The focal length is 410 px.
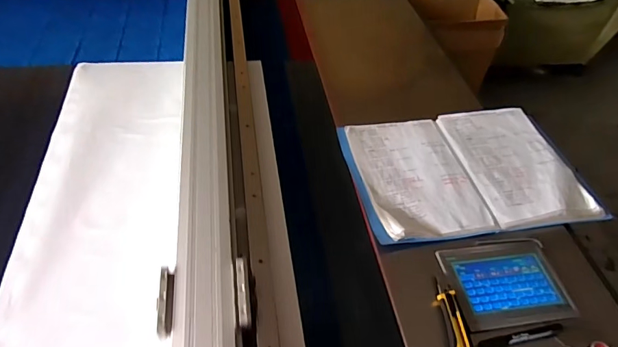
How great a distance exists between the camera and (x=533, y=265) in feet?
2.36

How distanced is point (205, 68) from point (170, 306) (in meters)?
0.52

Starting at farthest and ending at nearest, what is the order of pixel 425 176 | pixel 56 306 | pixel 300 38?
pixel 300 38
pixel 425 176
pixel 56 306

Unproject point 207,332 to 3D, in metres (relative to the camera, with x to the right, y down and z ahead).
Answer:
(-0.125, 0.197, 0.502)

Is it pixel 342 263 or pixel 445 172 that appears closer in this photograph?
pixel 342 263

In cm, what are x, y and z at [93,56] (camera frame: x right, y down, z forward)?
(-53.6, -29.1, 102.5)

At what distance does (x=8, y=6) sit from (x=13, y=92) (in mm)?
429

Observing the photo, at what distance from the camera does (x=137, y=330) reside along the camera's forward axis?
0.61 m

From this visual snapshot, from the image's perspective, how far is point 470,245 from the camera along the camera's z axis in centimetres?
74.4

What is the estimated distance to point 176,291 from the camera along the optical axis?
0.53m

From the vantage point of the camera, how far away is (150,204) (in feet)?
2.48

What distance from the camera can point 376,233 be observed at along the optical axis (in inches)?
28.74

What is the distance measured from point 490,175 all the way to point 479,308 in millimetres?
295

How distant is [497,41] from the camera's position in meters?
1.90

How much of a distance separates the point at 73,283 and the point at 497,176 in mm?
794

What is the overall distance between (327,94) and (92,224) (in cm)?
59.6

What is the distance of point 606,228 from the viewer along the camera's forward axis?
1.81 m

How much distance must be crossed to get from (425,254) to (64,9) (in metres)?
1.20

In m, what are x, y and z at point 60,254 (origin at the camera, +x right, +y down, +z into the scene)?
(-0.406, 0.132, 0.663)

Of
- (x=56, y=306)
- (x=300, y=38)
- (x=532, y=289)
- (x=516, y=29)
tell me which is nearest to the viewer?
(x=56, y=306)

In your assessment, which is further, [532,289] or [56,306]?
[532,289]

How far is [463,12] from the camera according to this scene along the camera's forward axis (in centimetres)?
196.9

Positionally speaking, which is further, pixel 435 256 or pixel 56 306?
pixel 435 256
